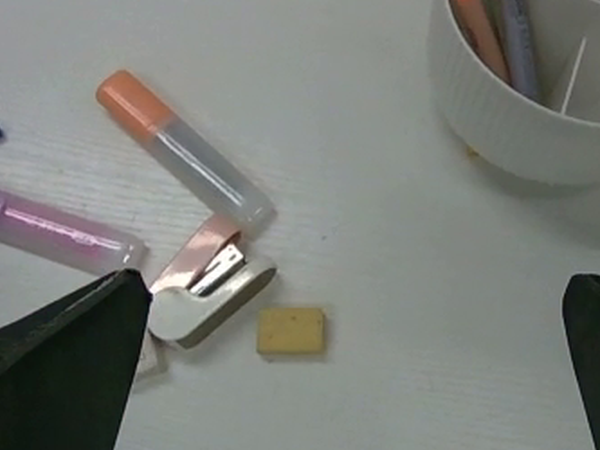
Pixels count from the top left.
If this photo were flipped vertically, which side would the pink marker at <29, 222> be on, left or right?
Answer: left
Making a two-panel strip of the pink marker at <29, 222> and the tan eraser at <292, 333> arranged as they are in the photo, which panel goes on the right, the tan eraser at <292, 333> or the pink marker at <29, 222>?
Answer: the tan eraser
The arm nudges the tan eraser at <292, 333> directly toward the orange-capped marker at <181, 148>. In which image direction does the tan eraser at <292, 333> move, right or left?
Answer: left
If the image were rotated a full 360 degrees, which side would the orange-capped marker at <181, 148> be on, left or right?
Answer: left
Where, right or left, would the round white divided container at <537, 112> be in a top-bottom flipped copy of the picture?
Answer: right
